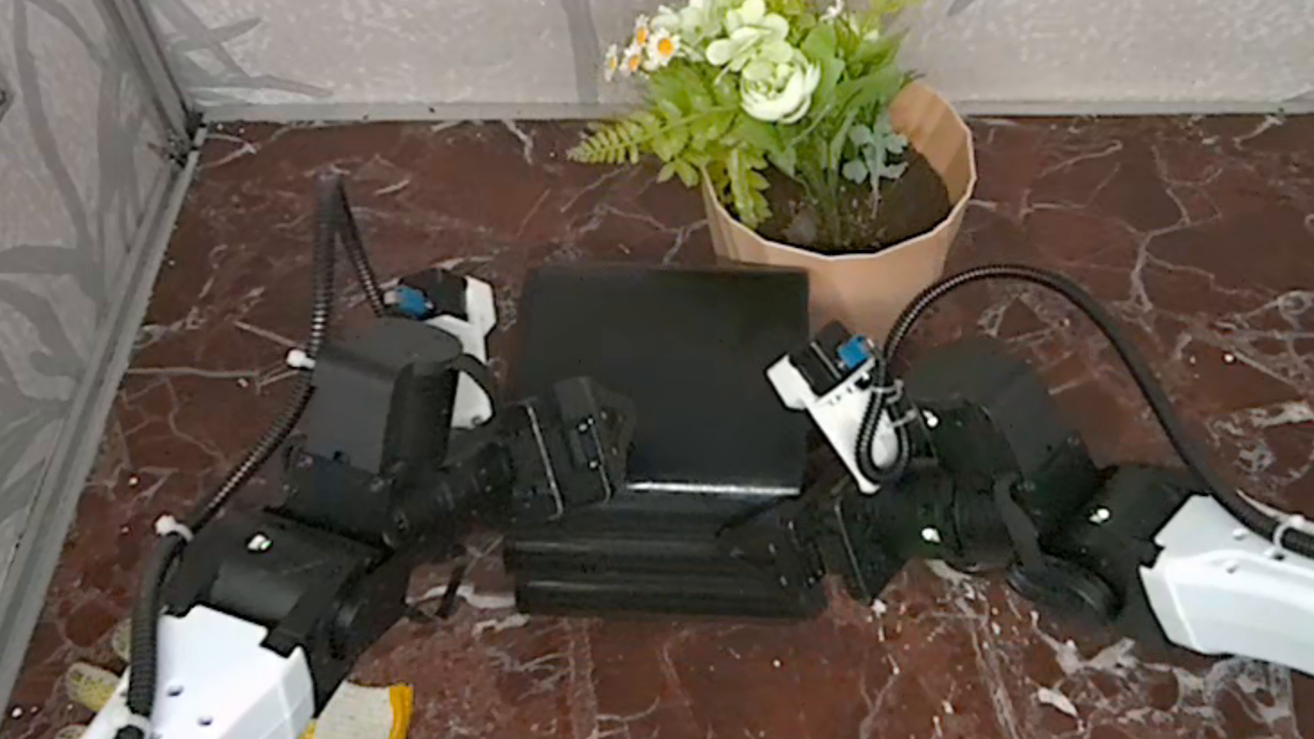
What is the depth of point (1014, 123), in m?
1.234
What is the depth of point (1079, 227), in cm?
115.0
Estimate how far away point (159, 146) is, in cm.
125.3
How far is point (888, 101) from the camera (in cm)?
100.1
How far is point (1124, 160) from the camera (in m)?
1.201
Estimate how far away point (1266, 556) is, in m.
0.573
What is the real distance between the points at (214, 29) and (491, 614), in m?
0.602
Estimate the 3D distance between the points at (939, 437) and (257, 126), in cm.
80.8
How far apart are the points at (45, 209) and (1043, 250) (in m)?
0.823
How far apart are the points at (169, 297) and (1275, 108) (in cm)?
101.2
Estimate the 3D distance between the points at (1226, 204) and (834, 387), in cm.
57.8
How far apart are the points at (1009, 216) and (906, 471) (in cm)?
46.6
